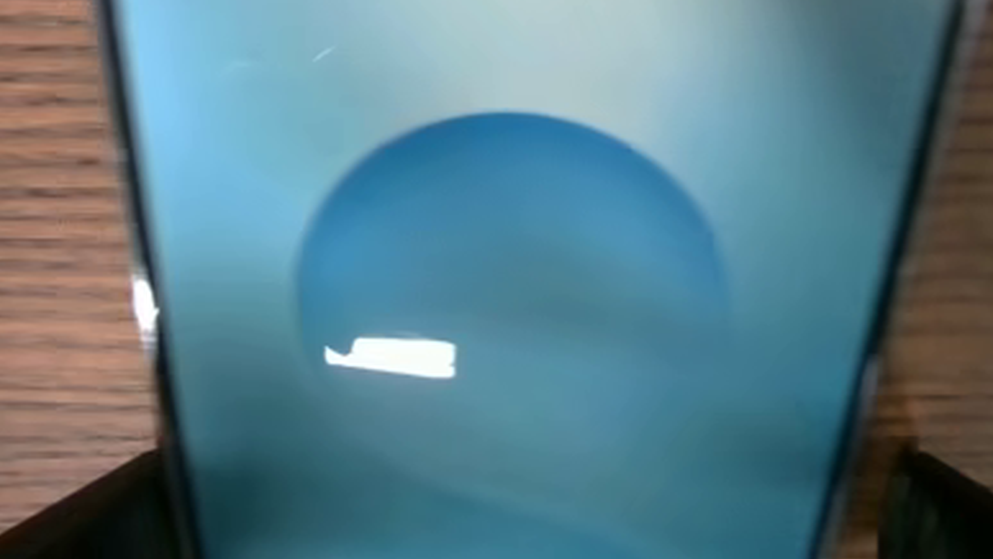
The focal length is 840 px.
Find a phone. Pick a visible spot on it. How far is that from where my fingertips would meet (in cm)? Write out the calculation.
Where the fingertips would meet: pixel (542, 496), depth ≈ 9.5 cm
Phone: pixel (540, 11), depth ≈ 7.0 cm
Forward = object depth - fingertip depth = 7.0 - 9.5 = -2.5 cm
Right of the fingertips ≈ 0.0 cm
Down from the fingertips ≈ -5.0 cm
Distance = sqrt(forward^2 + right^2 + down^2) = sqrt((-2.5)^2 + 0.0^2 + (-5.0)^2) = 5.6 cm
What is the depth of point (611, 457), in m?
0.087
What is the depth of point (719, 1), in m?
0.071
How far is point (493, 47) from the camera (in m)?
0.071
